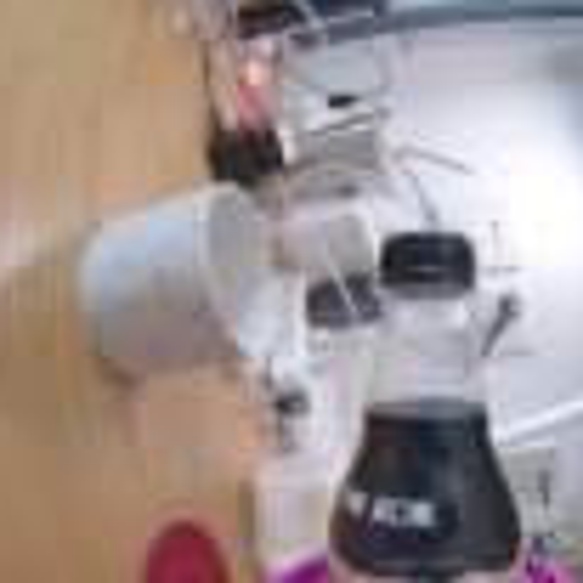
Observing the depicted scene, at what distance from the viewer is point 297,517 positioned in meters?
0.31

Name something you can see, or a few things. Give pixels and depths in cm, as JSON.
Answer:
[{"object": "white cup", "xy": [183, 280], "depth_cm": 19.3}, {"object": "wooden table", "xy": [14, 234], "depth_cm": 17.6}, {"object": "Pepsi bottle", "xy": [421, 574], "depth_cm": 8.7}, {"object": "white wall", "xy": [580, 234], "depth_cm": 48.8}]

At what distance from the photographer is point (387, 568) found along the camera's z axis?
9.0 cm

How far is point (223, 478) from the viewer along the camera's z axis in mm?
295

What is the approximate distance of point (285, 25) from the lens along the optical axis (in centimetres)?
43.9

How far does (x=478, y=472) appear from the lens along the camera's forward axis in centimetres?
9.6

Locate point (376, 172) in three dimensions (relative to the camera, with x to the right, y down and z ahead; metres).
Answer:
(0.070, -0.106, 0.425)

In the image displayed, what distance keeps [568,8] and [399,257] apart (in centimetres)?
61.5

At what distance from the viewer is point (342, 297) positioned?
0.45 metres

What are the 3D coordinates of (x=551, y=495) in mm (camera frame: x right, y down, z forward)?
(257, 206, 420)

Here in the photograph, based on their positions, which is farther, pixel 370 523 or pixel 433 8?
pixel 433 8

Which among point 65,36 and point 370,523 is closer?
point 370,523

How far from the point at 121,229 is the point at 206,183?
6.04 inches

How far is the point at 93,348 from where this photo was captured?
0.21 meters

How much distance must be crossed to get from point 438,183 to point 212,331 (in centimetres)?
42.0

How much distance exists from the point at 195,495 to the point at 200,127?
258 mm

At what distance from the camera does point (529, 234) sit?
0.51 m

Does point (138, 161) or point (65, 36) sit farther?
point (138, 161)
